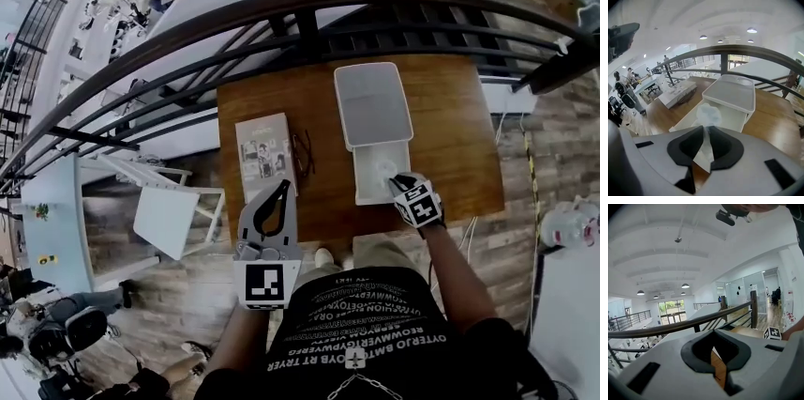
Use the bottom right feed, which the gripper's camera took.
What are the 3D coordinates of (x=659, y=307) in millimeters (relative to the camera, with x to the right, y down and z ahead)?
(-5898, 756, 6452)

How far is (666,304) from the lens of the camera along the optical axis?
6638 mm

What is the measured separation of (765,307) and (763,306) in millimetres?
131

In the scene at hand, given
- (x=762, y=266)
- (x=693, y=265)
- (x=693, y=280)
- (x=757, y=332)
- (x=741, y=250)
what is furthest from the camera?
(x=693, y=280)

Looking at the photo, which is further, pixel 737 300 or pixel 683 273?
pixel 683 273

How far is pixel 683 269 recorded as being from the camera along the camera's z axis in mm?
3932

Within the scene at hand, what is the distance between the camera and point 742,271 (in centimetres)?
295.5

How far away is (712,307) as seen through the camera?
2.478m

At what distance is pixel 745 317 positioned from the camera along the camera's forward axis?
9.229 ft

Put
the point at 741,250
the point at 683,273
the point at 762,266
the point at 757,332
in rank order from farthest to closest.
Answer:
the point at 683,273 > the point at 762,266 > the point at 741,250 > the point at 757,332

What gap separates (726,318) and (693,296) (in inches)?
216.27

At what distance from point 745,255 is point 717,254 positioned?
161.8 centimetres

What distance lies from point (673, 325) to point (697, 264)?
14.286ft

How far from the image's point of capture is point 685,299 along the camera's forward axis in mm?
7000

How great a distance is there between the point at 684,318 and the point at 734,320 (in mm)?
7674

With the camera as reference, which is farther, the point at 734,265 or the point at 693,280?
the point at 693,280

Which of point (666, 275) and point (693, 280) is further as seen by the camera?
point (693, 280)

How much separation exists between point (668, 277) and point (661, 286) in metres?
1.778

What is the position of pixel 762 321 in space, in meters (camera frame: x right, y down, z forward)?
(2.452, 0.879, 1.812)

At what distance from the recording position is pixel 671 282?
4995 millimetres

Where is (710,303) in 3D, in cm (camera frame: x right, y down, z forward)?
(29.0, 7.0, 419.3)

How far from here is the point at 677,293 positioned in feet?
21.054

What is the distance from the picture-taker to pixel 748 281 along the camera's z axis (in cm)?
301.9
